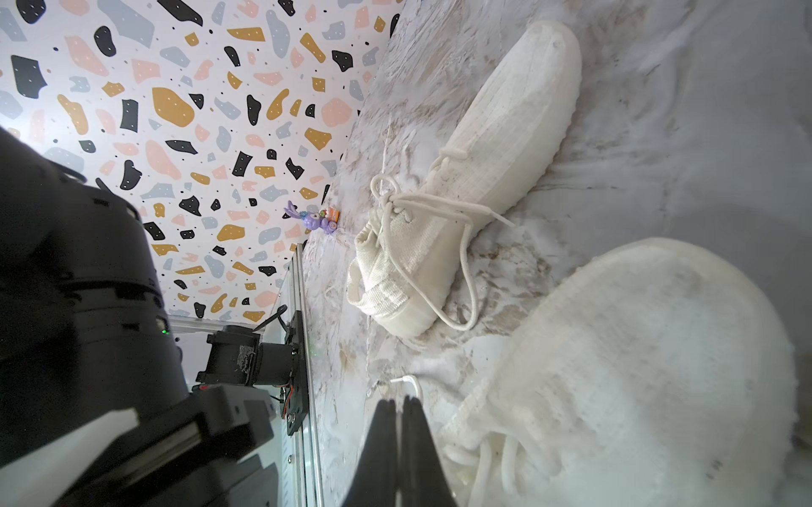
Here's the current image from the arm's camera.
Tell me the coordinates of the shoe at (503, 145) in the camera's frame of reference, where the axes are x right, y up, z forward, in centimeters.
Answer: (6.6, 6.3, 18.1)
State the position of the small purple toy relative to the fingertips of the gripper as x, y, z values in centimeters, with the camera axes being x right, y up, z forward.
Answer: (-13.7, 10.1, 40.9)
